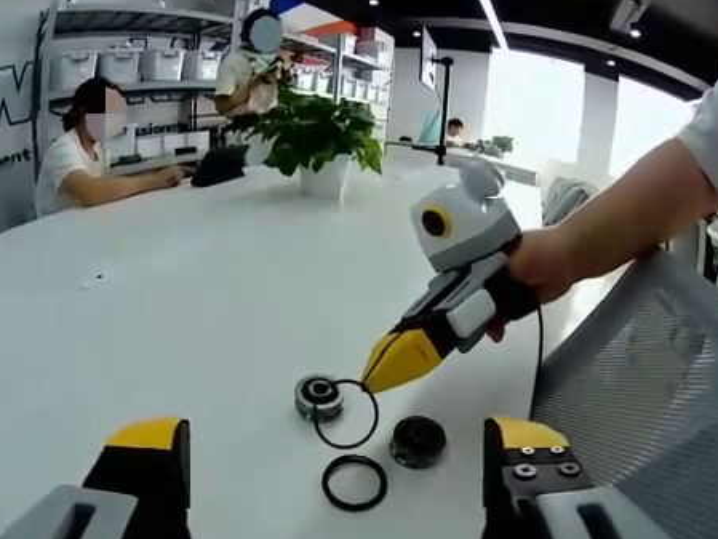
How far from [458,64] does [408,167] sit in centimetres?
429.3

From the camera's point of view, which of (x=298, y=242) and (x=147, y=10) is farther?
(x=147, y=10)

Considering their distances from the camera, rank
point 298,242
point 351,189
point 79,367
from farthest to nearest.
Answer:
1. point 351,189
2. point 298,242
3. point 79,367

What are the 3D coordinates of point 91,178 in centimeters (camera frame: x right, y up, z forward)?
(-80.5, 27.7, 76.5)

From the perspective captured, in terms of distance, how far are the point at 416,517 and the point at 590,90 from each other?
229.96 inches

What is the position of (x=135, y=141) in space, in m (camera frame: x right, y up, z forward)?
(-1.568, 0.903, 1.886)

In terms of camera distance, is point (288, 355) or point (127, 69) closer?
point (288, 355)

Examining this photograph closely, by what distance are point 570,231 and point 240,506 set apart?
0.342 meters

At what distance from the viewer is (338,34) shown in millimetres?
3084

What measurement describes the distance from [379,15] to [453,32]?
1.291m

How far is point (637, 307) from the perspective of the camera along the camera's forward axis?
24.4 cm

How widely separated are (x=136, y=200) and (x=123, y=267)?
514 millimetres

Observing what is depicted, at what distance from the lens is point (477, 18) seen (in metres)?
3.494

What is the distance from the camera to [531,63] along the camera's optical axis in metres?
4.058

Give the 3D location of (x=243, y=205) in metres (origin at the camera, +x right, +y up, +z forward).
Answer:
(-0.293, 0.163, 0.820)

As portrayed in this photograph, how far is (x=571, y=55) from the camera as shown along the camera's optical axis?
12.042 feet

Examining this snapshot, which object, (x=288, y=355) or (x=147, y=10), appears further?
(x=147, y=10)

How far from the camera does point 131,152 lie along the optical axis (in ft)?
6.113

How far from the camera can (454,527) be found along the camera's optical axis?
0.577 ft

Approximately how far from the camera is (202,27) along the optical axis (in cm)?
198.9

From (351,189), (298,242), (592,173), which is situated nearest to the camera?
(298,242)

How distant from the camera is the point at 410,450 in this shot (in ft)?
0.724

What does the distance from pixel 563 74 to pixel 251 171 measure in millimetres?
5160
